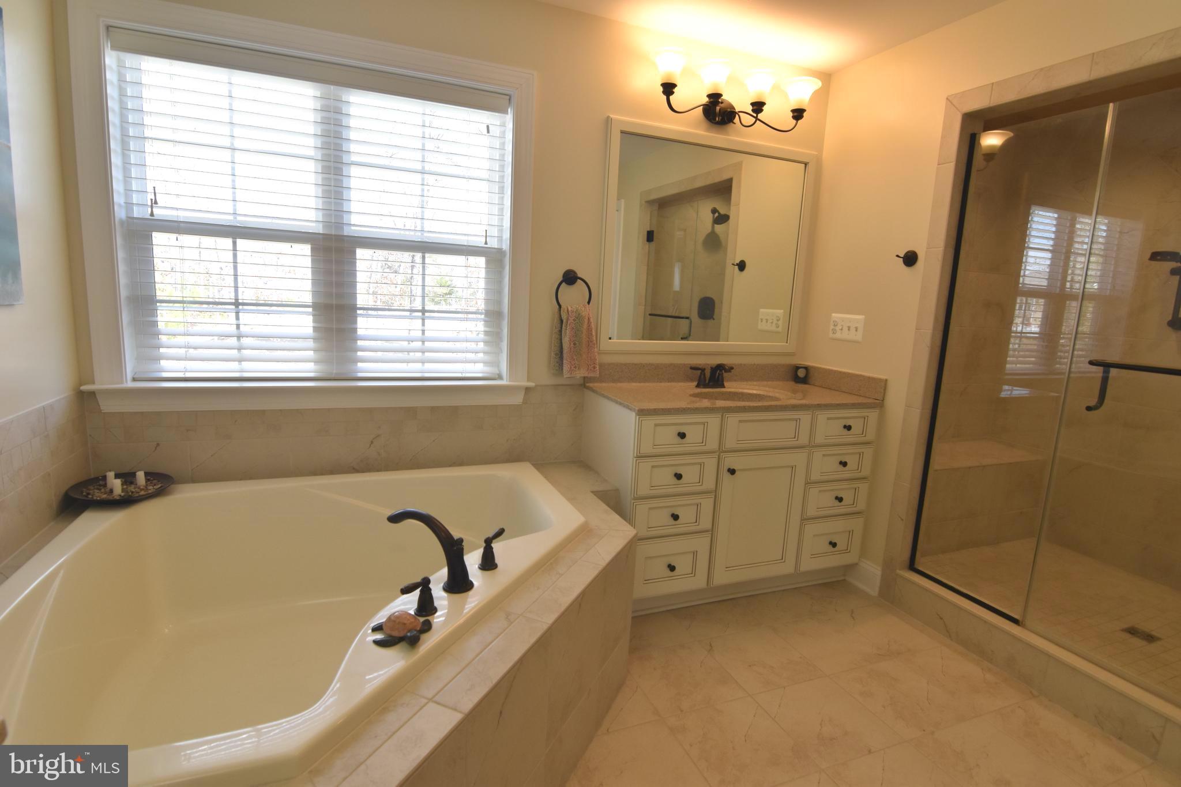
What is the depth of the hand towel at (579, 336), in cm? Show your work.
Edges: (573, 304), (577, 377)
Actual size ~ 32.7 cm
Apparent size = sqrt((577 - 573)**2 + (377 - 304)**2) = 73 px
Focal length ~ 560 px
Distance = focal length * actual size / apparent size = 560 * 32.7 / 73 = 250.8 cm
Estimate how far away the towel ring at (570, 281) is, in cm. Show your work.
Edges: (573, 269), (560, 310)
Actual size ~ 18.9 cm
Apparent size = sqrt((573 - 560)**2 + (310 - 269)**2) = 43 px
Distance = focal length * actual size / apparent size = 560 * 18.9 / 43 = 246.1 cm
